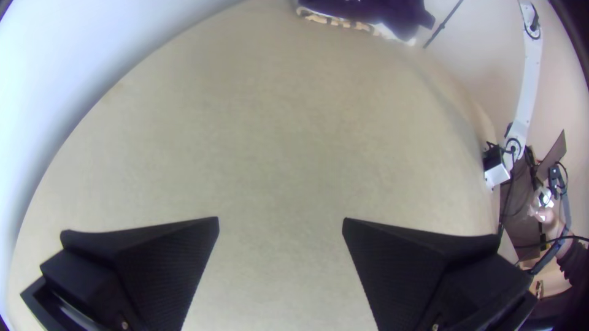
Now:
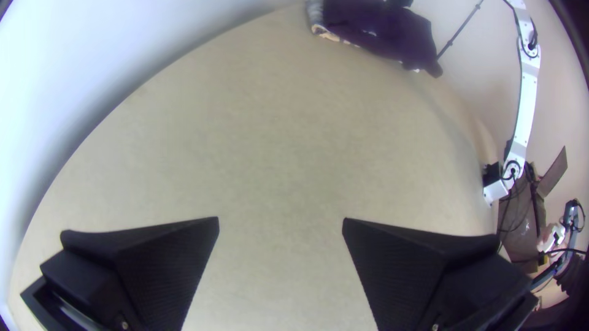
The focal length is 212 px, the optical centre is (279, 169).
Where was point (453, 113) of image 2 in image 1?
[450, 95]
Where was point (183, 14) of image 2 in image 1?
[163, 6]
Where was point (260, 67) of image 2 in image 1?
[241, 52]
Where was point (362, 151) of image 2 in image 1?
[355, 136]
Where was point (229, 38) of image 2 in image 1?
[208, 26]
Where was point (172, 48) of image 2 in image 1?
[153, 41]
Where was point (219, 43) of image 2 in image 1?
[199, 31]
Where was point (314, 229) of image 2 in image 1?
[304, 224]
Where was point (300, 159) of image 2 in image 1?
[286, 147]
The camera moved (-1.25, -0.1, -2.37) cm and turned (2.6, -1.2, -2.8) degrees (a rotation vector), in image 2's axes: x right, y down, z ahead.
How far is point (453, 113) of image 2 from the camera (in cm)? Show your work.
Match in image 1: (450, 95)
Lens distortion: too large to triangulate
Estimated depth ≈ 39.3 cm
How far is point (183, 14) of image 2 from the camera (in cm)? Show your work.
Match in image 1: (163, 6)
Lens distortion: too large to triangulate
Estimated depth ≈ 38.7 cm
